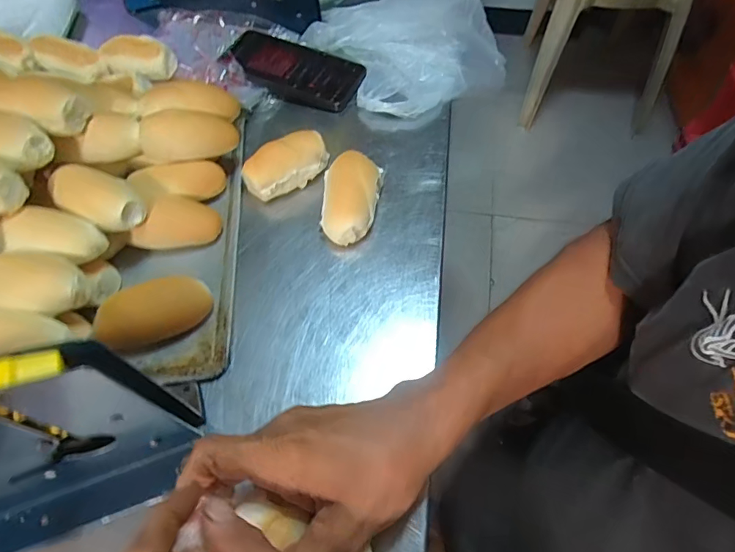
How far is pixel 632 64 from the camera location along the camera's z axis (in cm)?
141.7

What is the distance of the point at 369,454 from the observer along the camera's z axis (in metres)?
0.236

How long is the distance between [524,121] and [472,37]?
95.8 cm

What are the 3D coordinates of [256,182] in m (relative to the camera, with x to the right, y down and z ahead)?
(-0.103, -0.086, 0.414)

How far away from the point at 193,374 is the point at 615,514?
30.4 centimetres

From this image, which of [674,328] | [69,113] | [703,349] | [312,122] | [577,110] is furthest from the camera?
[577,110]

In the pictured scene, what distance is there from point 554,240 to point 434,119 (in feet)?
2.905

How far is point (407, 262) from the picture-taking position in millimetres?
390

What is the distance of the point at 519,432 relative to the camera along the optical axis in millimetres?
406

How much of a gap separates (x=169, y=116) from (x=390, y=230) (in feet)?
0.761

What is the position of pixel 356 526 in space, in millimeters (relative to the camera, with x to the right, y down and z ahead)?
(-6, 127, 226)

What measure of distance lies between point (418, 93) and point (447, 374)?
34.3cm

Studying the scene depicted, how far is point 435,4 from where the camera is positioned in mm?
522

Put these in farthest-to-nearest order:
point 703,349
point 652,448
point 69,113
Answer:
point 69,113 > point 652,448 > point 703,349

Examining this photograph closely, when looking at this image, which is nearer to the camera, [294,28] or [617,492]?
[617,492]

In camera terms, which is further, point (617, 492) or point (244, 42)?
point (244, 42)

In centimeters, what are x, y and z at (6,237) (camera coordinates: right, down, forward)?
(-27.4, -2.9, 33.8)

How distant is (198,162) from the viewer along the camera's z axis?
42.6cm

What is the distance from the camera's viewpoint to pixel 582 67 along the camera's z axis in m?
1.412

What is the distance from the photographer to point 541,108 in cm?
140.3

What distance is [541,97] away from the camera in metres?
1.370

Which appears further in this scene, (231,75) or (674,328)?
(231,75)

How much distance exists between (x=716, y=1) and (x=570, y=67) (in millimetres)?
377
